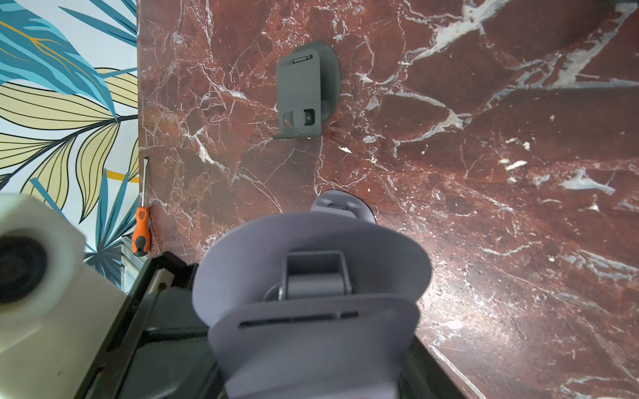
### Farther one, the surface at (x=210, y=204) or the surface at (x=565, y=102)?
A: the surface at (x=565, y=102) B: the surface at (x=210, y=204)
B

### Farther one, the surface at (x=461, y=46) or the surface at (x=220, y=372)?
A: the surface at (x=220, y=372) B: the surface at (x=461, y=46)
B

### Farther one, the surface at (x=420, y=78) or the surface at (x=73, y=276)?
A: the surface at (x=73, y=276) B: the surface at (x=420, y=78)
B

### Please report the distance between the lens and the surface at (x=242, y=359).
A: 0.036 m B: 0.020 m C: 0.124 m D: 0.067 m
D

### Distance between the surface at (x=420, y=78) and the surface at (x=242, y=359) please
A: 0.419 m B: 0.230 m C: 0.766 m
B

